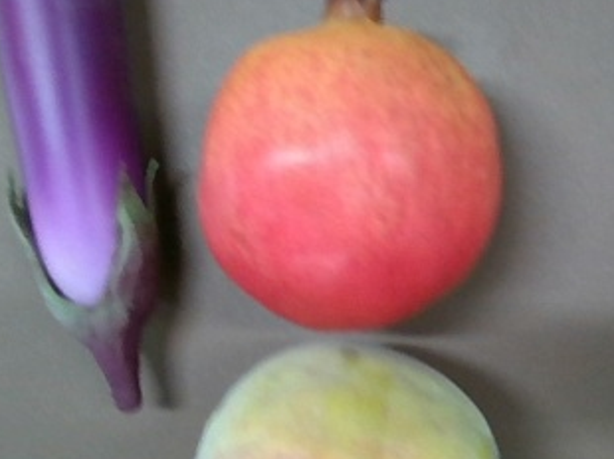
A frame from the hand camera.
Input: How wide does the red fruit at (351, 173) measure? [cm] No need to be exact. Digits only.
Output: 7
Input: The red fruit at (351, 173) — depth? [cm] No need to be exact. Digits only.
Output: 17
